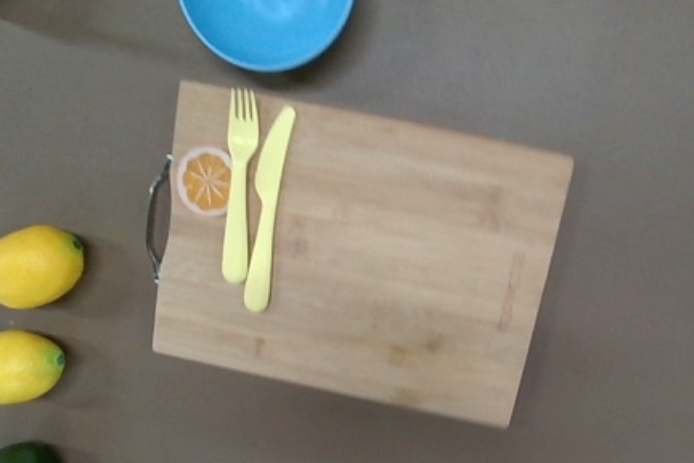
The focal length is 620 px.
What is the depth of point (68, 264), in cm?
51.6
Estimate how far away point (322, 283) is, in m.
0.531
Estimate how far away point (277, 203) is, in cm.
51.8
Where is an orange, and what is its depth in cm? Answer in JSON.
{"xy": [204, 166], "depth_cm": 51.2}
